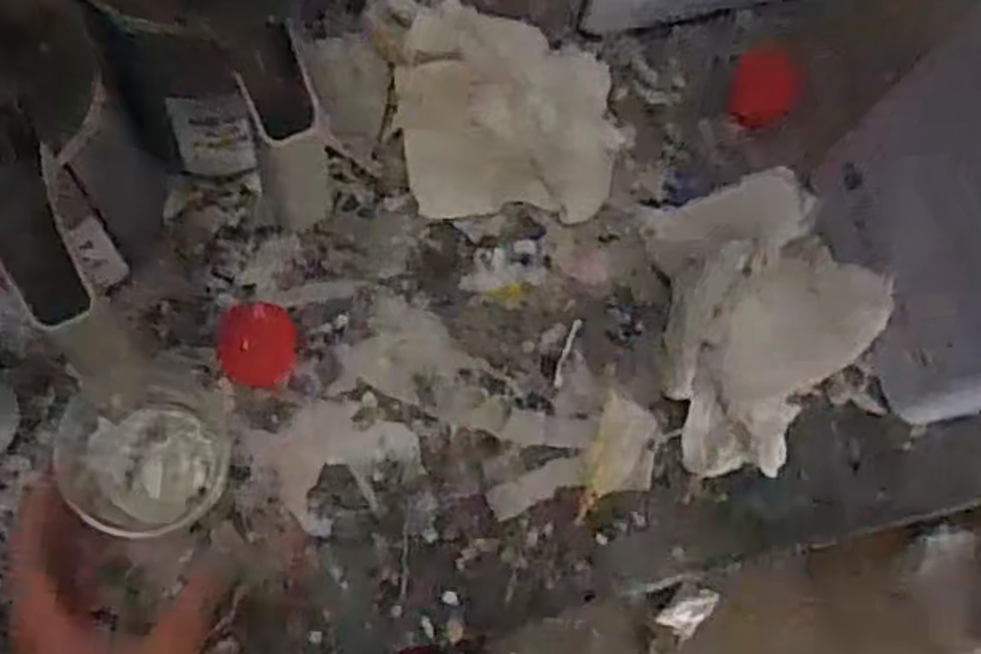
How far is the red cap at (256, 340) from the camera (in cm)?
49.0
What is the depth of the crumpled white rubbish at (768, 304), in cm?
48.9
